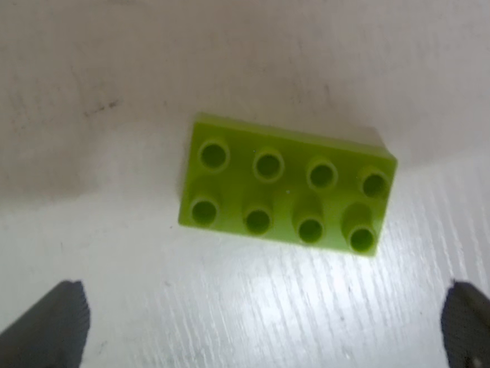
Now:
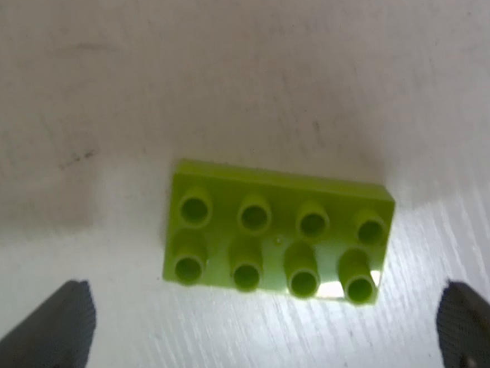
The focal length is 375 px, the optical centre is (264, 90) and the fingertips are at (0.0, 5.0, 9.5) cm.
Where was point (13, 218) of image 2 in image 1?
[37, 162]
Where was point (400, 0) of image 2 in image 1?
out of view
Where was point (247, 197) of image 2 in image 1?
[263, 146]
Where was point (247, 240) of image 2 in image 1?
[260, 187]
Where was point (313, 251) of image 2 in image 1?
[320, 202]
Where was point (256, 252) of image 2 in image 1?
[268, 200]
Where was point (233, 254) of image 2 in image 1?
[247, 201]
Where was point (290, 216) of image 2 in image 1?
[301, 167]
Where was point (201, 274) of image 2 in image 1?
[216, 218]
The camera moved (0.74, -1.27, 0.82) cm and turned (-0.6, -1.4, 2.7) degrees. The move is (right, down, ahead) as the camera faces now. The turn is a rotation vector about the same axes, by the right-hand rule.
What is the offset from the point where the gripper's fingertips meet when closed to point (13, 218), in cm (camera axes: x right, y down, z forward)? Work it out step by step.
Match in image 1: (37, 162)
Lens distortion: small, but non-square pixels can throw off triangulation
Depth by eye ~ 11.2 cm
Right of the camera ~ -7.5 cm
Down from the camera ~ 3.6 cm
Offset = (right, down, depth) - fingertips = (-7.5, 3.6, 11.2) - (0.0, 5.0, 9.5) = (-7.5, -1.4, 1.7) cm
Would closing now pinch that exact spot? no
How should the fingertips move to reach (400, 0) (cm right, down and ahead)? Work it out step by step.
Match in image 1: out of view, so can't triangulate
Depth by eye ~ 10.5 cm
Right of the camera = (x - centre x) * depth / focal length = (400 - 264) * 10.5 / 375 = 3.8 cm
Down from the camera = (y - centre y) * depth / focal length = (0 - 90) * 10.5 / 375 = -2.5 cm
Offset = (right, down, depth) - fingertips = (3.8, -2.5, 10.5) - (0.0, 5.0, 9.5) = (3.8, -7.5, 1.0) cm
Would closing now pinch that exact spot? no
